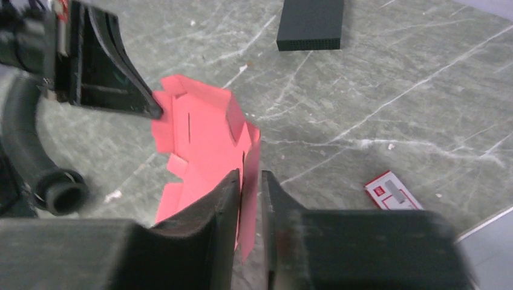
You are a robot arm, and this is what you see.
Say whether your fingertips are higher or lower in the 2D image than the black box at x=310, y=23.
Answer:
In the 2D image, the fingertips appear lower than the black box at x=310, y=23.
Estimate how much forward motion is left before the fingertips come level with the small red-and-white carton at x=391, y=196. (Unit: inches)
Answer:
2.6 inches from the fingertips.
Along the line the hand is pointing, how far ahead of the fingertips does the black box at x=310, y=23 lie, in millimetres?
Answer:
About 335 millimetres.
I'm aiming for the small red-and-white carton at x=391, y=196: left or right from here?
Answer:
Looks like right.
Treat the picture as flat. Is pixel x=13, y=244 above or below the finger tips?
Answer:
Pixel x=13, y=244 appears below the finger tips in the picture.
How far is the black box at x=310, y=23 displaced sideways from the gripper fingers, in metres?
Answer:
Estimate: 0.083 metres right.
